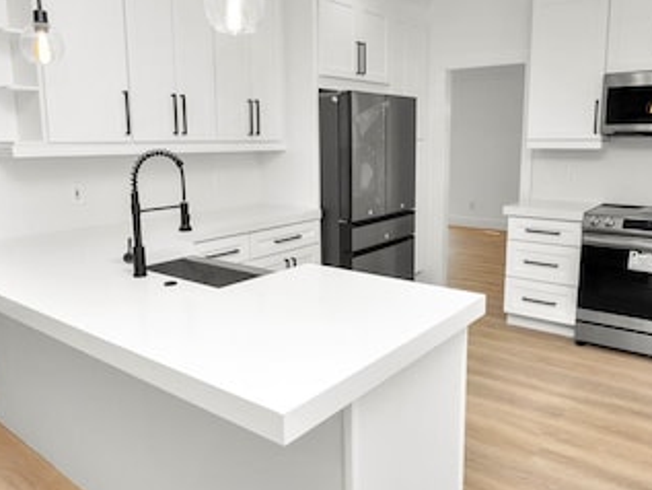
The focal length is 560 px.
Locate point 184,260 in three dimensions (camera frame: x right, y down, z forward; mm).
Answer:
(-592, 62, 2354)

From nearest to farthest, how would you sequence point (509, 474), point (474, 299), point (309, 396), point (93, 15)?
point (309, 396), point (474, 299), point (509, 474), point (93, 15)

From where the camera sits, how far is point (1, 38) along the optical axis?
2.84m

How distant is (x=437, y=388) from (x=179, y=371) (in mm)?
797

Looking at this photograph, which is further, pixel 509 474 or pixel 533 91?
pixel 533 91

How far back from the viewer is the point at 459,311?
157 cm

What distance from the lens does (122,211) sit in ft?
11.7

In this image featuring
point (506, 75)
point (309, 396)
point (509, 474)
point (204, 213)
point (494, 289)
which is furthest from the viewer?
point (506, 75)

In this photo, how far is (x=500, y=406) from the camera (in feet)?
9.60

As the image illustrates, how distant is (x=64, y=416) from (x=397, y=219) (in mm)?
2791

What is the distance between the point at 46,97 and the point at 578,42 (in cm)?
336

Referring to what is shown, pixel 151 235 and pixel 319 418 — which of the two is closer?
pixel 319 418

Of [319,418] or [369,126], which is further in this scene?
[369,126]

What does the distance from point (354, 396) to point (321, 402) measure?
4.6 inches

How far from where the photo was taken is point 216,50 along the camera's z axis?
3526mm

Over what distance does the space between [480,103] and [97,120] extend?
659 cm

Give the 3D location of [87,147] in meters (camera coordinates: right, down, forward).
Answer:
(-1.27, -0.52, 2.98)

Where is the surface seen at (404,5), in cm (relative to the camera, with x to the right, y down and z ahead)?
(65, -198, 453)

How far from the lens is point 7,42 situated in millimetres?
2868

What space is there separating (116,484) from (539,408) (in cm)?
203

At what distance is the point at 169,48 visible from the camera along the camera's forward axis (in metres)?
3.26

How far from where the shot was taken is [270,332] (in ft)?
4.56

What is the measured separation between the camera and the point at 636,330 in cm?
349
